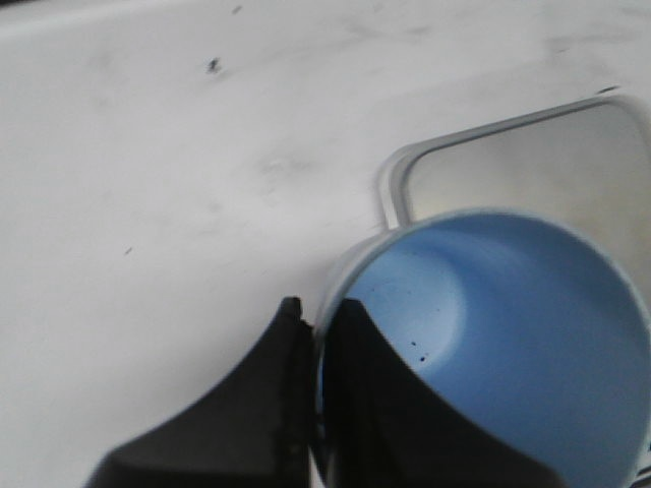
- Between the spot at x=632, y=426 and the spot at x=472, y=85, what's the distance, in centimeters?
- ~21.2 cm
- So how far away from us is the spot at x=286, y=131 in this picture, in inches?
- ~11.1 in
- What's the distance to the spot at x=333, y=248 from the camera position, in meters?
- ~0.275 m
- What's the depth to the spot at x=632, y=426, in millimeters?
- ~132 mm
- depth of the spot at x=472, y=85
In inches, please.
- ~11.7 in
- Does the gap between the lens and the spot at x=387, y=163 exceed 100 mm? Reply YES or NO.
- YES
